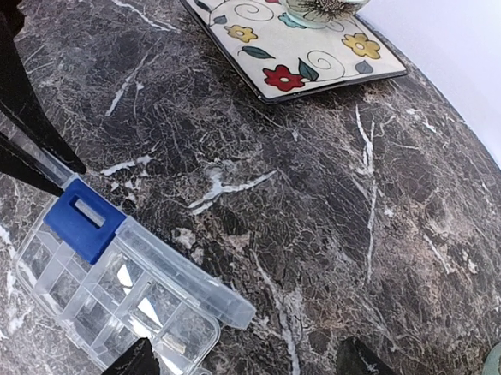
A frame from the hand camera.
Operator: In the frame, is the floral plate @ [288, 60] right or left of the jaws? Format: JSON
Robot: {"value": "right"}
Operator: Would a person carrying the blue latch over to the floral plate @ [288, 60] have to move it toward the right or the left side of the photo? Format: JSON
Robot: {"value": "right"}
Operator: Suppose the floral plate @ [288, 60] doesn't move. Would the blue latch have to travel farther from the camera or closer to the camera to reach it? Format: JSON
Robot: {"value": "farther"}
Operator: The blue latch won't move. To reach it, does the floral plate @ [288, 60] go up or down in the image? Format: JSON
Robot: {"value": "down"}
